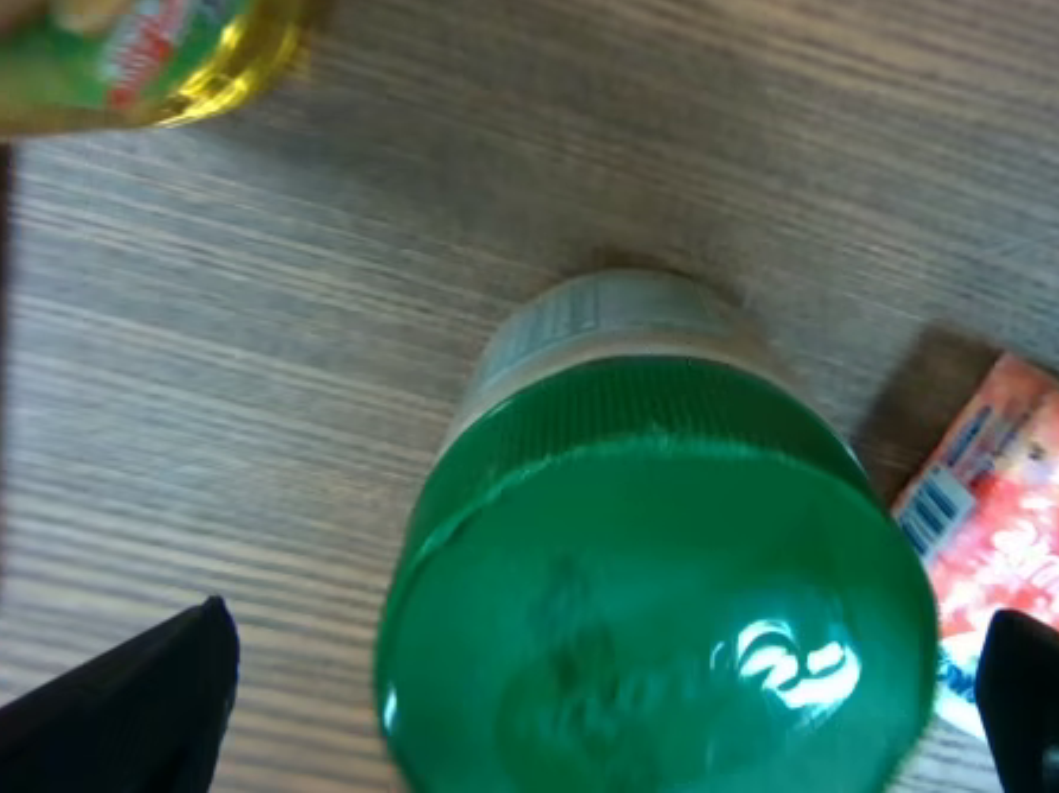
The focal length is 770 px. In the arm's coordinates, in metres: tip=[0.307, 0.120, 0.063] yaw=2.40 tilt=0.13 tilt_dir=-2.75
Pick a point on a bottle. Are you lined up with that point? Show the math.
Bottle: pixel (27, 34)
Spot straight below the gripper: (606, 645)
Gap right in the image ~ -0.061 m
Gap up in the image ~ 0.071 m
Image right, in the arm's axes = (cos(yaw), sin(yaw)) = (cos(2.40), sin(2.40)) = (-0.737, 0.675)
Image up, in the arm's axes = (-sin(yaw), cos(yaw)) = (-0.675, -0.737)
Move = gap right * image right + gap up * image up = -0.061 * (-0.737, 0.675) + 0.071 * (-0.675, -0.737) = (-0.003, -0.094) m
Goal = tip + move = (0.307, 0.120) + (-0.003, -0.094) = (0.304, 0.026) m
Distance to move = sqrt((-0.003)**2 + (-0.094)**2) = 0.094 m
Lined up (within 0.02 m)? 0.094 >= 0.02, so no
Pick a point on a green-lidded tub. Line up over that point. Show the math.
Green-lidded tub: pixel (658, 618)
Spot straight below the gripper: (606, 645)
Gap right in the image ~ 0.005 m
Gap up in the image ~ 0.014 m
Image right, in the arm's axes = (cos(yaw), sin(yaw)) = (cos(2.40), sin(2.40)) = (-0.737, 0.675)
Image up, in the arm's axes = (-sin(yaw), cos(yaw)) = (-0.675, -0.737)
Move = gap right * image right + gap up * image up = 0.005 * (-0.737, 0.675) + 0.014 * (-0.675, -0.737) = (-0.013, -0.007) m
Goal = tip + move = (0.307, 0.120) + (-0.013, -0.007) = (0.294, 0.113) m
Distance to move = sqrt((-0.013)**2 + (-0.007)**2) = 0.015 m
Lined up before the move (within 0.02 m)? 0.015 < 0.02, so yes
